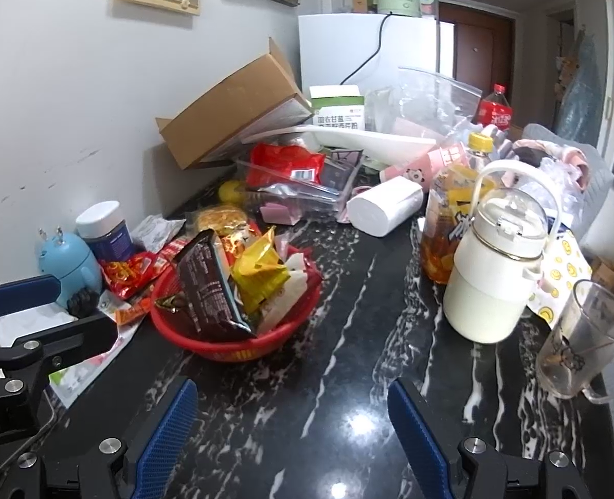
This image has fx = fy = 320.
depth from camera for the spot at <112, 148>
approximately 17.6 inches
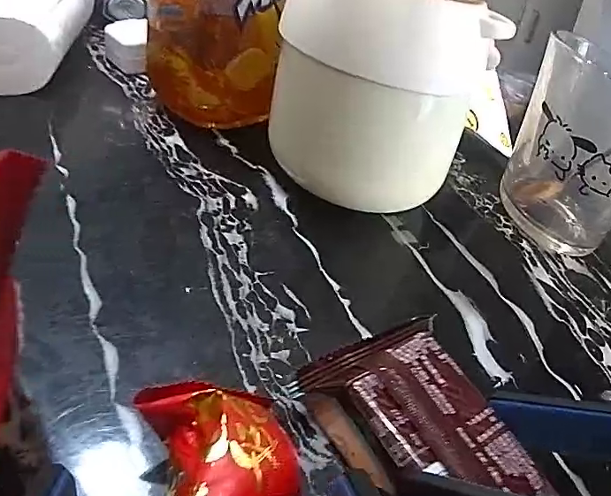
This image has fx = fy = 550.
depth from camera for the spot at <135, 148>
approximately 11.1 inches
